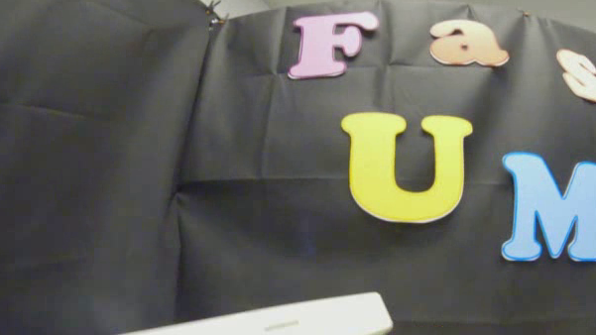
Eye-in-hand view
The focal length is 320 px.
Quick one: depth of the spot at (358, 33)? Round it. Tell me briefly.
Approximately 105 cm.

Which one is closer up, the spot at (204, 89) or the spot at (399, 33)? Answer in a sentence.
Pretty sure it's the spot at (399, 33).

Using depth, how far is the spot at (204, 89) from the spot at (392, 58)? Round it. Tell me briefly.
Estimated: 69 cm.

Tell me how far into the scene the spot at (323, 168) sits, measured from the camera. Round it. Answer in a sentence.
It's about 88 cm away.

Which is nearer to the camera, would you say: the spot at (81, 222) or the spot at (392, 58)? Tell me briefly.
Looks like the spot at (81, 222).

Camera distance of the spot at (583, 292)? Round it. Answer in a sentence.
The spot at (583, 292) sits about 54 cm away.

